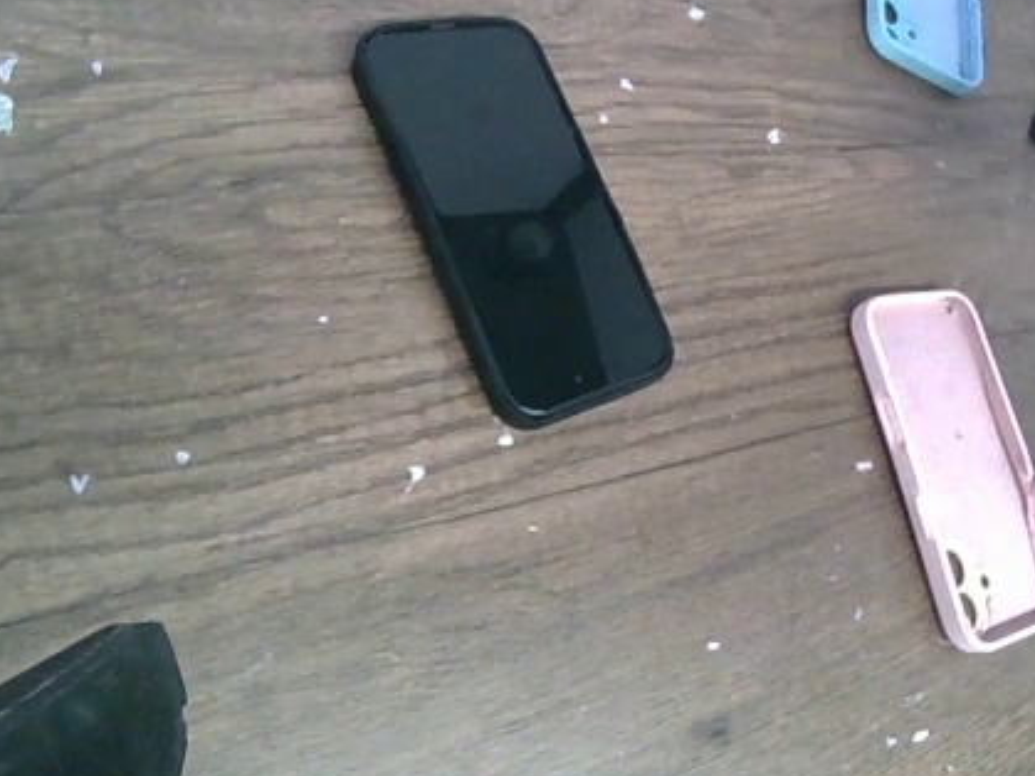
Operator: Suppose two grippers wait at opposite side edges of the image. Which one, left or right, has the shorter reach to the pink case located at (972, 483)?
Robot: right
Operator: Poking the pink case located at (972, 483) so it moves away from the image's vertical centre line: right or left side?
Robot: left
